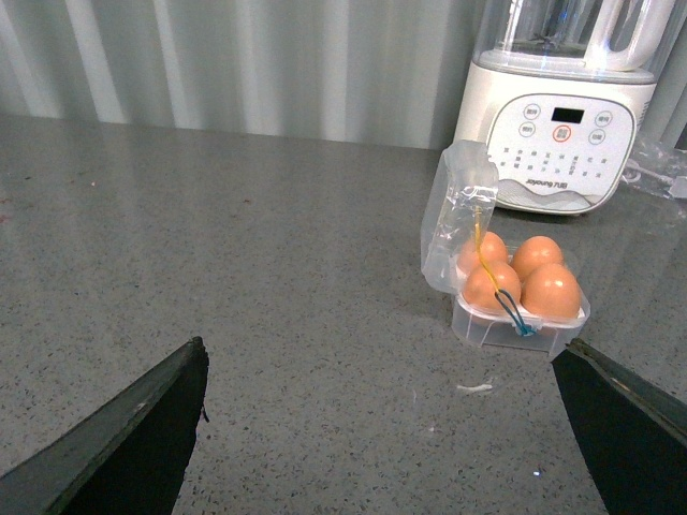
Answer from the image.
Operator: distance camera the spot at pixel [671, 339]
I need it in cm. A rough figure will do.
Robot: 36
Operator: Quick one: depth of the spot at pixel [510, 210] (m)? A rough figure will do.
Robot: 0.57
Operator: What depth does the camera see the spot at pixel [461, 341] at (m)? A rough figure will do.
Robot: 0.34
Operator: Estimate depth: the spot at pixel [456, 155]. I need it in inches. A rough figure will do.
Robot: 12
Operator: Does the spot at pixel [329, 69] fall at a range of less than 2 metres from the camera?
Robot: Yes.
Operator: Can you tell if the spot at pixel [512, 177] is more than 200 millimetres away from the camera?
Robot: Yes.
